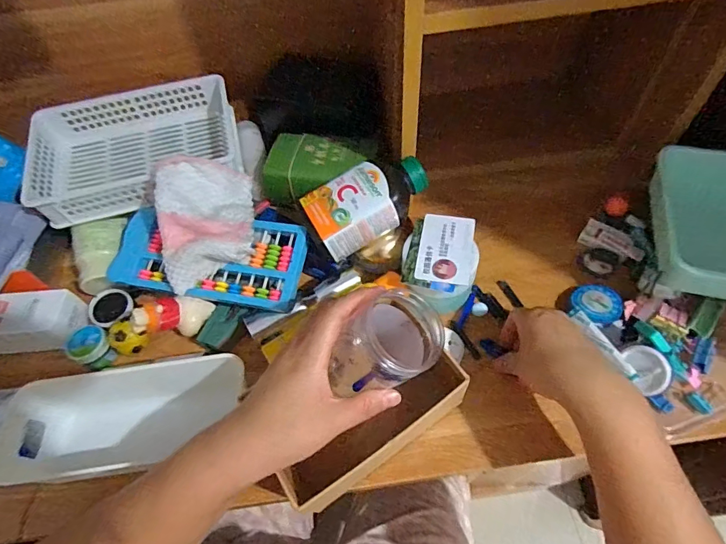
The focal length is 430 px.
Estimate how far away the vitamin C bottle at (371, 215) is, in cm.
46.1
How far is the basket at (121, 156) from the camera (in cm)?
52.9
